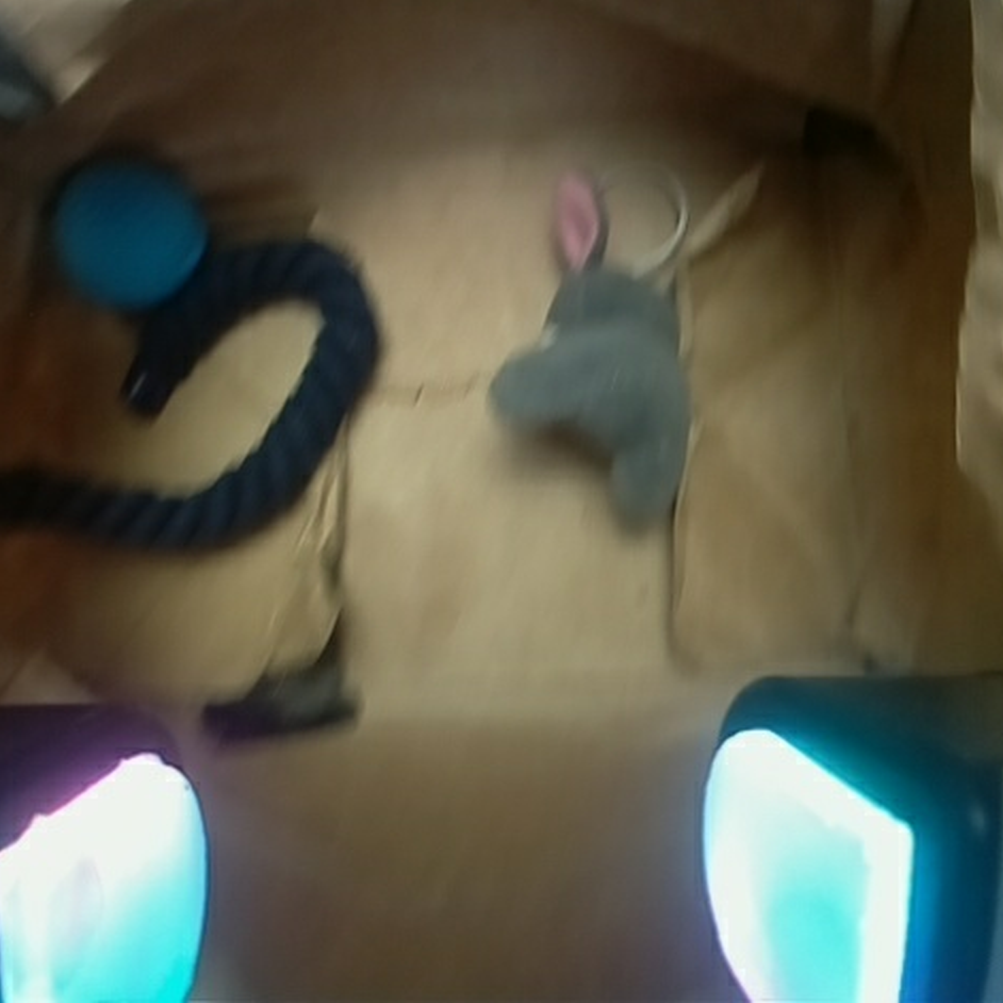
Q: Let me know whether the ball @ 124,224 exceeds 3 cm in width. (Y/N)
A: Y
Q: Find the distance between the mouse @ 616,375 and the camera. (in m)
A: Roughly 0.172 m from the viewpoint.
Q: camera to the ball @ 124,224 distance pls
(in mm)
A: About 193 mm from the camera.
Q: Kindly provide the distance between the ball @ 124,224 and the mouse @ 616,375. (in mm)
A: Around 141 mm.
